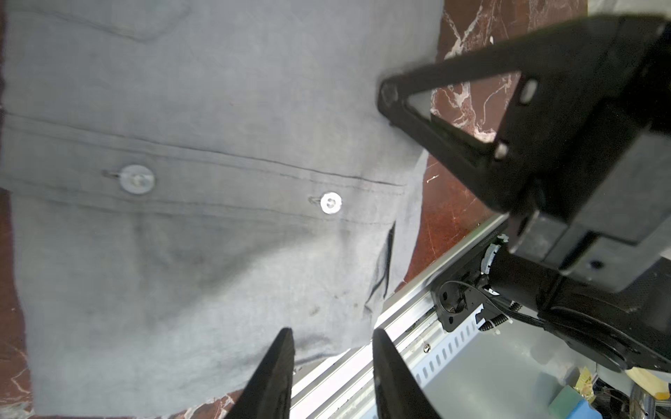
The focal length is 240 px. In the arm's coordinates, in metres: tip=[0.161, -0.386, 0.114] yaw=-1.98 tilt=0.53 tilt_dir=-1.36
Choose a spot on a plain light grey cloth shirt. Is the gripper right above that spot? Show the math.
Plain light grey cloth shirt: pixel (220, 93)
Where the gripper would land: (291, 281)
Offset right in the picture ≈ -0.033 m
Offset up in the picture ≈ 0.095 m
Picture right, in the arm's axes = (cos(yaw), sin(yaw)) = (cos(-1.98), sin(-1.98)) = (-0.398, -0.917)
Picture up, in the arm's axes = (-sin(yaw), cos(yaw)) = (0.917, -0.398)
Move = offset right × picture right + offset up × picture up = -0.033 × (-0.398, -0.917) + 0.095 × (0.917, -0.398) = (0.100, -0.008) m
New position = tip + move = (0.161, -0.386) + (0.100, -0.008) = (0.261, -0.394) m
Distance to move = √(0.100² + (-0.008)²) = 0.100 m
Lined up (within 0.02 m)? 0.100 ≥ 0.02, so no
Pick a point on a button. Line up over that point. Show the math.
Button: pixel (136, 176)
Where the gripper would land: (291, 281)
Offset right in the picture ≈ -0.067 m
Offset up in the picture ≈ 0.061 m
Picture right, in the arm's axes = (cos(yaw), sin(yaw)) = (cos(-1.98), sin(-1.98)) = (-0.398, -0.917)
Picture up, in the arm's axes = (-sin(yaw), cos(yaw)) = (0.917, -0.398)
Move = offset right × picture right + offset up × picture up = -0.067 × (-0.398, -0.917) + 0.061 × (0.917, -0.398) = (0.083, 0.037) m
New position = tip + move = (0.161, -0.386) + (0.083, 0.037) = (0.244, -0.349) m
Distance to move = √(0.083² + 0.037²) = 0.091 m
Lined up to begin with (within 0.02 m)? 0.091 ≥ 0.02, so no
